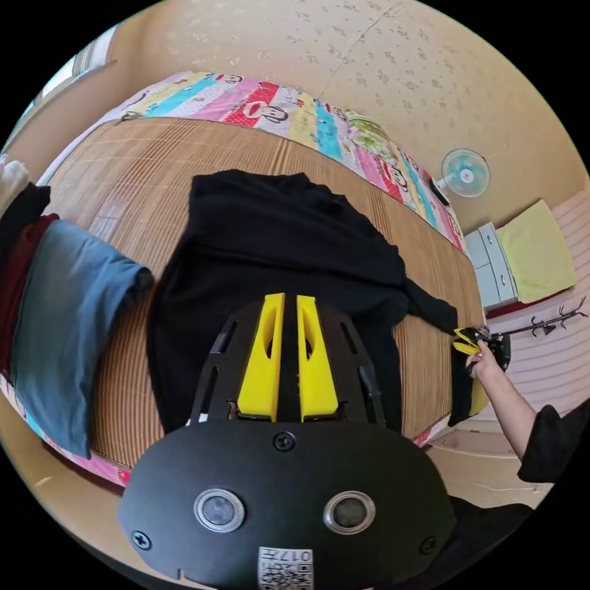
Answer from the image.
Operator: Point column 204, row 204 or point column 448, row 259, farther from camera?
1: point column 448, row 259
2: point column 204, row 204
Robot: 1
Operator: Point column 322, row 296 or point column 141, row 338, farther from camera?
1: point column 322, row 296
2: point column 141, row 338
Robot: 1
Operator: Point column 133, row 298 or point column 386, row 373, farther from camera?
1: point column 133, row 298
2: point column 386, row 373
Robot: 2
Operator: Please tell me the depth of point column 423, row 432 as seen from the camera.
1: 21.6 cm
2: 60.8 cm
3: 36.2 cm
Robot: 3
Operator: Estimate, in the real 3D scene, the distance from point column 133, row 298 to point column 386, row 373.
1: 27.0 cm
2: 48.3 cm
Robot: 2
